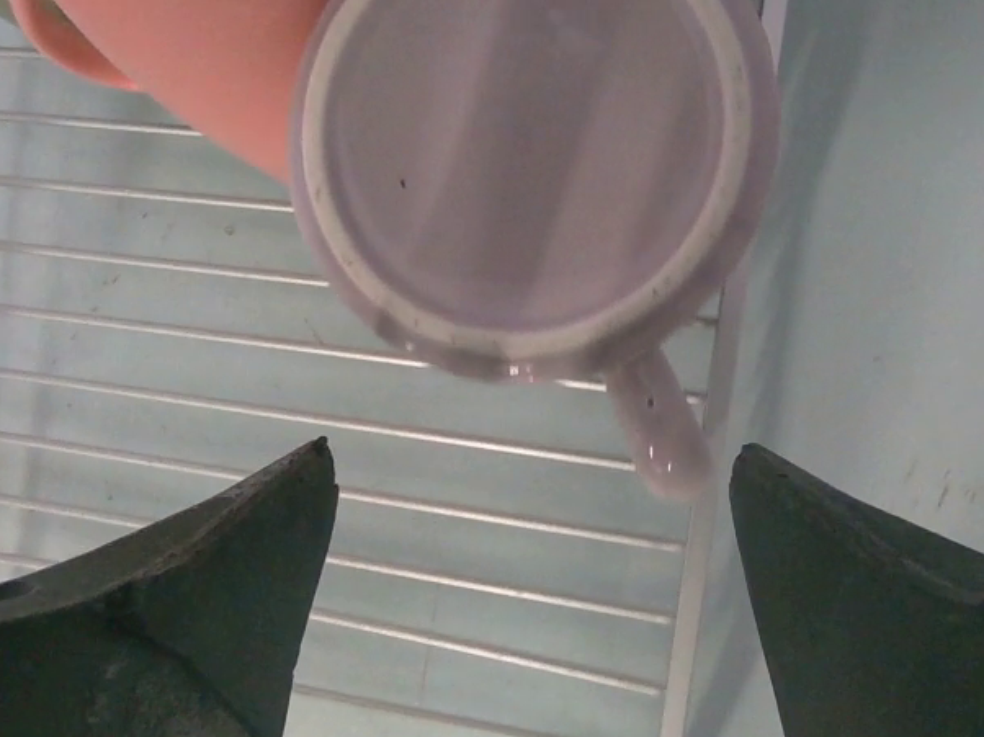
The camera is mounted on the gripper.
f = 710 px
Starting at the mauve cup at [535, 123] in the picture, which direction, left or right, leads horizontally to the glossy orange ceramic mug at [198, 44]?
left
If this photo were printed mirror-reversed across a two-page spread, which page would the glossy orange ceramic mug at [198, 44] be on, right or left?
right
